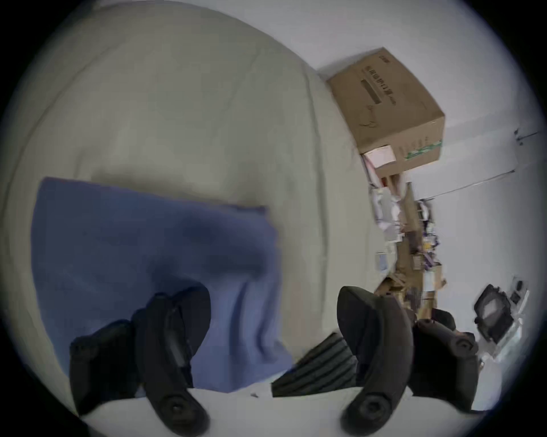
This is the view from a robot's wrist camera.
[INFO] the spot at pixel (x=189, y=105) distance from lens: 14.0 cm
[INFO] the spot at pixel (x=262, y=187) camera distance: 19.0 cm
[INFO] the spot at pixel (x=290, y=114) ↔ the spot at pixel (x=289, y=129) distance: 5.1 cm
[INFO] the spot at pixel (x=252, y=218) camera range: 15.9 cm
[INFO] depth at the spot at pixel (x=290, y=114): 27.9 cm
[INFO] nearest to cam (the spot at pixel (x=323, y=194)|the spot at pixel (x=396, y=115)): The spot at pixel (x=323, y=194)
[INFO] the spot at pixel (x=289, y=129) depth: 26.2 cm
